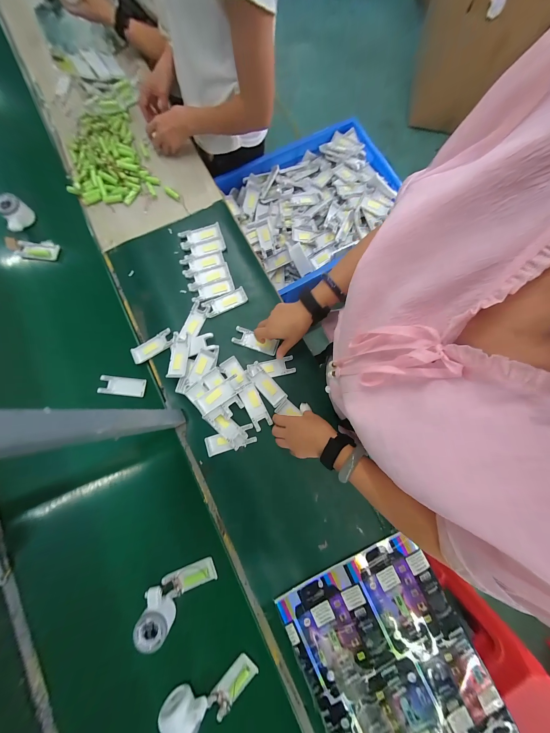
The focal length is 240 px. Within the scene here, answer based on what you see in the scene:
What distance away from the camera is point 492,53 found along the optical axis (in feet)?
3.692

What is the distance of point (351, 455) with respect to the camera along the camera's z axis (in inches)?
14.82

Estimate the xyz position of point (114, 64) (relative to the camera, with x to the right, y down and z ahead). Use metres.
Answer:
(-0.478, -0.901, 0.708)

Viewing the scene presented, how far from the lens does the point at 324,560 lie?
19.12 inches

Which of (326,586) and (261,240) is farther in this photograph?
(261,240)

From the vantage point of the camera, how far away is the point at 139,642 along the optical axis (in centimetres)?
41.8

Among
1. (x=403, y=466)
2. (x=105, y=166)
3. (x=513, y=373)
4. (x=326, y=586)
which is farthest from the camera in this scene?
(x=105, y=166)

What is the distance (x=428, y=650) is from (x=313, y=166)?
121.4cm

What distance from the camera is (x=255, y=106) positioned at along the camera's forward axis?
19.83 inches

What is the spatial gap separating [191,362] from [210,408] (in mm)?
115

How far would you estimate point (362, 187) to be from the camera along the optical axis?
0.683 m

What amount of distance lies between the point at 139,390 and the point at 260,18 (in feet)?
2.322

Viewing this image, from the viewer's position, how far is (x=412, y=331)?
207mm

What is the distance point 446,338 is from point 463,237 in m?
0.081

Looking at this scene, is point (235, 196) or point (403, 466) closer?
point (403, 466)

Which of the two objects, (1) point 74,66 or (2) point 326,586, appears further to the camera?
(1) point 74,66

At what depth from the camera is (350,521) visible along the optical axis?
50.2cm

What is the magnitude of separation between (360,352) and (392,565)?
49.8 cm

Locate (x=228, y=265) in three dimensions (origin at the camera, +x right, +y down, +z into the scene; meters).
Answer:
(-0.115, -0.250, 0.590)

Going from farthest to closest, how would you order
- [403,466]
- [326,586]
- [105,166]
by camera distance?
[105,166] > [326,586] > [403,466]

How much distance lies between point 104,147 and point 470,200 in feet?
2.966

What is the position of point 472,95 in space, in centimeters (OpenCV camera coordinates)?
(104.1, -143.1, 125.2)

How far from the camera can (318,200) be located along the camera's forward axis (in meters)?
0.710
